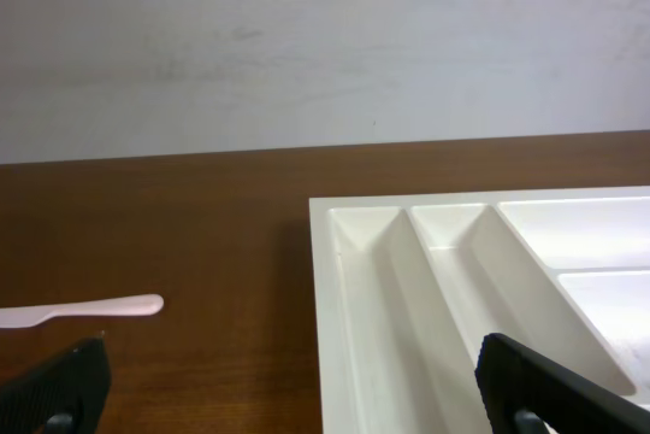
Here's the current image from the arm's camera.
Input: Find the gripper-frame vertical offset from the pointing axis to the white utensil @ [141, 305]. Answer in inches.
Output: You'd move 5.7 in down.
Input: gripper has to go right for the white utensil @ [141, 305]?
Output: No
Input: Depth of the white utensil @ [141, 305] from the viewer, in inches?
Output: It's about 13.4 in away.
